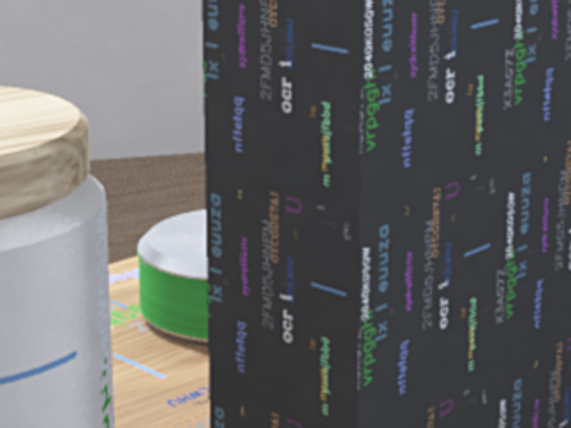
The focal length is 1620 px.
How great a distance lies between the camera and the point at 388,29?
0.413 meters

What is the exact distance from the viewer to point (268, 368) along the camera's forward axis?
45.7 cm

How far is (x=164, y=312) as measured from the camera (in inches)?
25.60

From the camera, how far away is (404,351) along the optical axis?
1.468ft

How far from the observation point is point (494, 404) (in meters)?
0.488

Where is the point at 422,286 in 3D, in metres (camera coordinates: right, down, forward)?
(0.038, 0.020, 0.447)

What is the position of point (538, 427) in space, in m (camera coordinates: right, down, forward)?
(0.079, 0.067, 0.510)

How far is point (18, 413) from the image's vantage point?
36.7cm

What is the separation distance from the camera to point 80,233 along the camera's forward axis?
371 mm

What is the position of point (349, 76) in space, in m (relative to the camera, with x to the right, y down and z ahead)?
(0.016, -0.035, 0.411)

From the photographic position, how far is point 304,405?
45.1cm

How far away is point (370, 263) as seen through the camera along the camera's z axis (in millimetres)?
428
